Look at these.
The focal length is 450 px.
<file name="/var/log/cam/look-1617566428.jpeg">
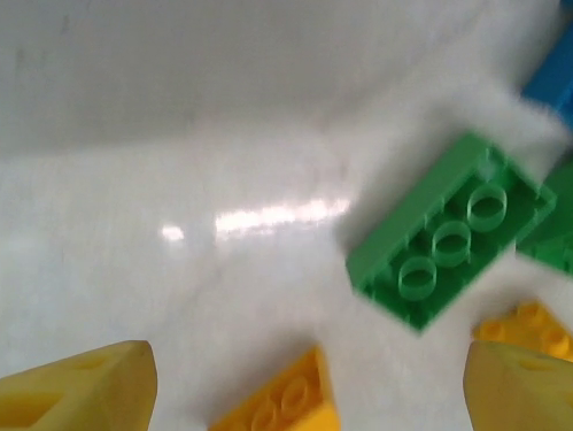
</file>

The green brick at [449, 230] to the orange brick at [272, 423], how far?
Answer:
96 mm
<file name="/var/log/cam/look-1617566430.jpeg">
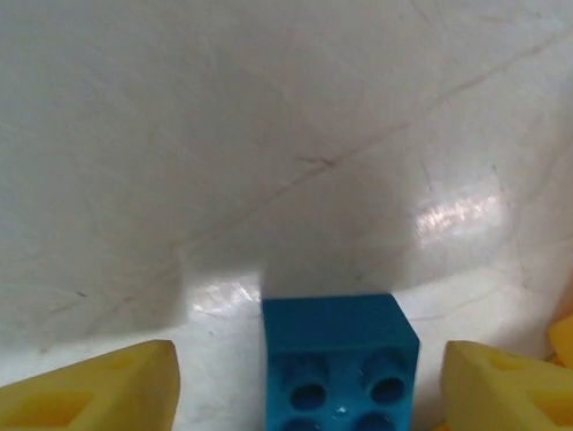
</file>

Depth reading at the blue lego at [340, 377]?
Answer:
93 mm
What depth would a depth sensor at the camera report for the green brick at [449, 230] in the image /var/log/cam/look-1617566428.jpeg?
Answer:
144 mm
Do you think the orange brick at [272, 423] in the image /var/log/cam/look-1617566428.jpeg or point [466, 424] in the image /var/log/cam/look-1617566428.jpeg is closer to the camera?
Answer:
The orange brick at [272, 423] in the image /var/log/cam/look-1617566428.jpeg
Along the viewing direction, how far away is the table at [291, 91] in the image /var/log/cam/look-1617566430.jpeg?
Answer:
89 mm
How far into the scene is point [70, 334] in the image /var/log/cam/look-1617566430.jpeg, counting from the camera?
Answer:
104 mm
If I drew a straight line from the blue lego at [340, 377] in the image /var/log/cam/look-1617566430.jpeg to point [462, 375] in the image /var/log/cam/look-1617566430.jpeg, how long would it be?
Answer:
24 mm
